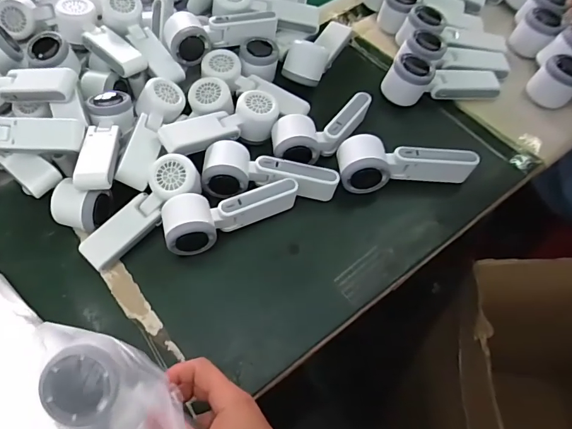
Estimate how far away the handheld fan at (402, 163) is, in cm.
53.8
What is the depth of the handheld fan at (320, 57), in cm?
64.5
